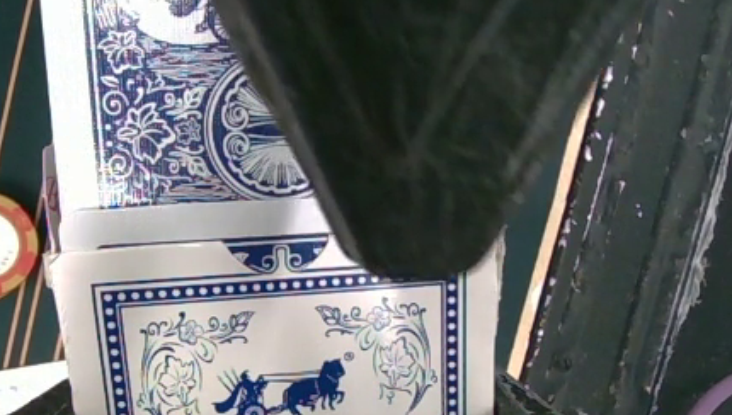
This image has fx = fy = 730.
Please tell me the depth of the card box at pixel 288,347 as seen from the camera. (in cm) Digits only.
10.6
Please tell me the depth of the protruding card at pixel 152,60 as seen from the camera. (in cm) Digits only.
10.1
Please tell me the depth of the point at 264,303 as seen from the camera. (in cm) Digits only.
10.5
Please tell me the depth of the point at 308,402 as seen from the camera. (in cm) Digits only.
10.7
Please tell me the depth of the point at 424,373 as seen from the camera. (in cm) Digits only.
11.0
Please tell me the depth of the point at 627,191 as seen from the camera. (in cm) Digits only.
32.9
